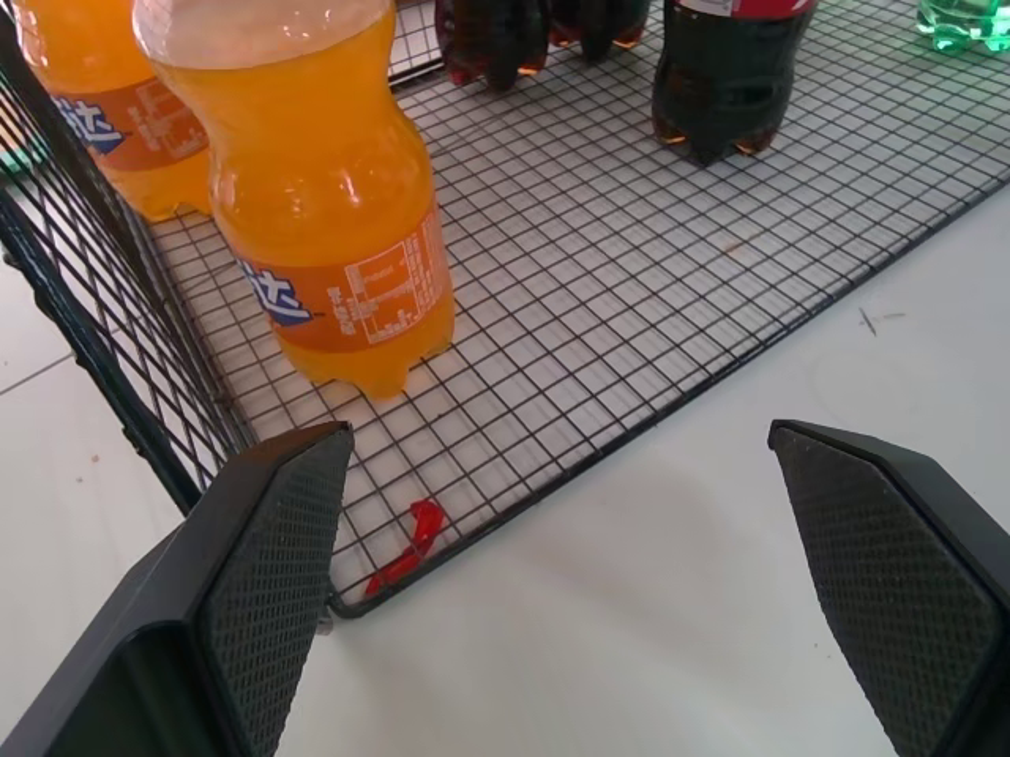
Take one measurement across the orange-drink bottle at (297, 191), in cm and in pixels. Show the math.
Physical span ≈ 6.1 cm
Opposite edges: (212, 211), (430, 161)
Span in the image = sqrt((430 - 212)^2 + (211 - 161)^2) = 224 px
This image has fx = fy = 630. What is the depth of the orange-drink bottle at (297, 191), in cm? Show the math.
Distance from the camera = focal length * physical span / span in the image = 630 * 6.1 / 224 = 17.2 cm
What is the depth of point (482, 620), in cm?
17.0
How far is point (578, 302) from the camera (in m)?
0.243
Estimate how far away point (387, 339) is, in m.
0.199
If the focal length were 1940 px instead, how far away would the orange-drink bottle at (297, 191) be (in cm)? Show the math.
Distance from the camera = focal length * physical span / span in the image = 1940 * 6.1 / 224 = 52.8 cm
